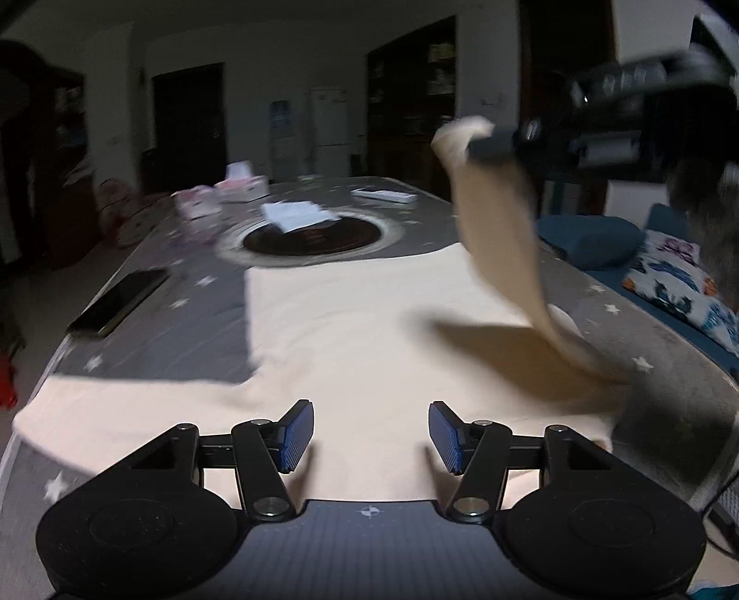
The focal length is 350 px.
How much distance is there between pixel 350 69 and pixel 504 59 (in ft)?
9.60

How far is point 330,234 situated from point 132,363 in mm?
389

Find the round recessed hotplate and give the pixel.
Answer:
(314, 238)

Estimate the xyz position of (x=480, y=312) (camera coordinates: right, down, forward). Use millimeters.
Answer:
(106, -12, 321)

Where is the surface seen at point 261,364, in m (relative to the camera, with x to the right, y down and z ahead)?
(-0.081, 0.029, 0.244)

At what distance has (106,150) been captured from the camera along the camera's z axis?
2684 millimetres

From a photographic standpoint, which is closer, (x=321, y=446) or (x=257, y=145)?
(x=321, y=446)

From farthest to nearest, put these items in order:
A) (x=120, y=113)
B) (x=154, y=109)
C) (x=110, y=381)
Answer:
(x=154, y=109) → (x=120, y=113) → (x=110, y=381)

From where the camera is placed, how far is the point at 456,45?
2316 mm

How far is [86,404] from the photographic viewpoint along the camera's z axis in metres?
0.20

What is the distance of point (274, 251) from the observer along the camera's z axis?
0.49m

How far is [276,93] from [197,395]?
196.70 inches

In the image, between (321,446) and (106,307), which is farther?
(106,307)

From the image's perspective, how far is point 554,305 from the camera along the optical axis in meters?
0.35

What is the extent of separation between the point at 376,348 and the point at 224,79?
5.05 meters

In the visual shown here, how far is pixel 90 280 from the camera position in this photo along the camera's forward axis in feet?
6.93

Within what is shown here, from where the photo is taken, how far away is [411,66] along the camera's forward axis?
3195mm

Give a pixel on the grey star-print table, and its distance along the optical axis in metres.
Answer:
(194, 323), 0.315 metres

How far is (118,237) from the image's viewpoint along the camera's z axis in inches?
101.94
